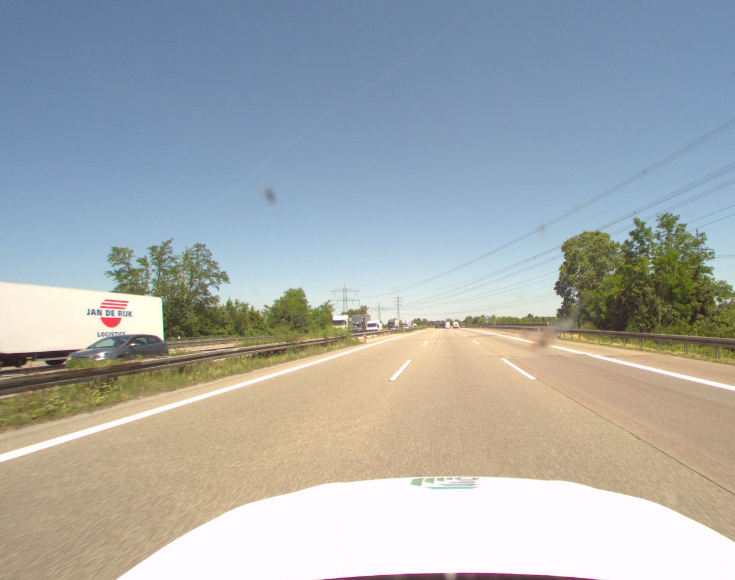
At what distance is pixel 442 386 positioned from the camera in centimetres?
970

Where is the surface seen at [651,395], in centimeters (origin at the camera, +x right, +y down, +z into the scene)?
(562, 205, 736)

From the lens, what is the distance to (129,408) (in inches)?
351

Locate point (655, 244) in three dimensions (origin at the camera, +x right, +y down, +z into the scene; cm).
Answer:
(2241, -358, 2956)

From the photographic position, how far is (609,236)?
158ft

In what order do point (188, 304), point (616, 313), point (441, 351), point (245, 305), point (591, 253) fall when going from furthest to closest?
point (245, 305), point (188, 304), point (591, 253), point (616, 313), point (441, 351)

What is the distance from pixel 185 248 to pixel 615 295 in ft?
175

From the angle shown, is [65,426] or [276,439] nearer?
[276,439]

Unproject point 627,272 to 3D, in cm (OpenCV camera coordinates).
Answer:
(1997, -142, 2947)

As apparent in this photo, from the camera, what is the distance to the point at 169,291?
53.7 m

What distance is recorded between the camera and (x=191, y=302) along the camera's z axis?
57.7 meters

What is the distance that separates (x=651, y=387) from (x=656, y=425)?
146 inches

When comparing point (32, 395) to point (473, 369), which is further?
point (473, 369)

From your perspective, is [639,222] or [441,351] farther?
[639,222]

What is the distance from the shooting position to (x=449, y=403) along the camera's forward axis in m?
7.65

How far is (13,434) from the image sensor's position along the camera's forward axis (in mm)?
7302

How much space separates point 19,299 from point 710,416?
87.7 feet

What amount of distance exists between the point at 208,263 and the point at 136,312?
95.5 ft

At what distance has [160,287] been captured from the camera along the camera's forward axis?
52749 mm

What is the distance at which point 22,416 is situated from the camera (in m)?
8.02

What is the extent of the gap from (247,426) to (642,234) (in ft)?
107

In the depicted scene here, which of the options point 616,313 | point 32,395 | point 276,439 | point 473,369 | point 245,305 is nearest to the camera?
point 276,439

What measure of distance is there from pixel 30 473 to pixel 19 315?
20999mm
